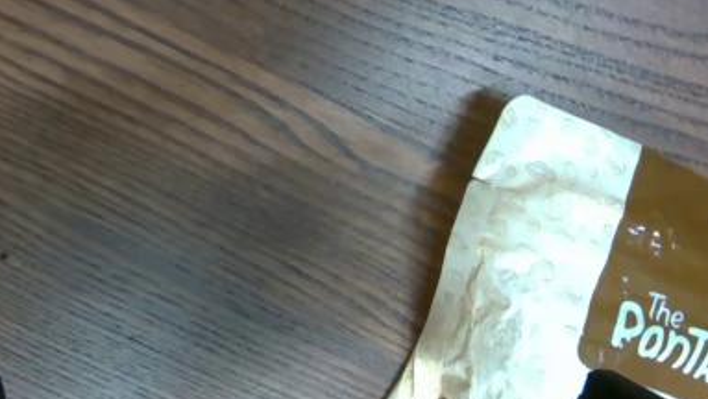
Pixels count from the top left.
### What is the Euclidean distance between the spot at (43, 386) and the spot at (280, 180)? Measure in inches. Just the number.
4.7

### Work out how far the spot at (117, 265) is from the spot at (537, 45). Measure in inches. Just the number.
6.3

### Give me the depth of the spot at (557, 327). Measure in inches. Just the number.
7.1

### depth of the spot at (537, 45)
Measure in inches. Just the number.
7.9

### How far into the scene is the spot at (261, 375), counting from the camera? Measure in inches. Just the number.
8.6

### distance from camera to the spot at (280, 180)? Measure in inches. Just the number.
7.9

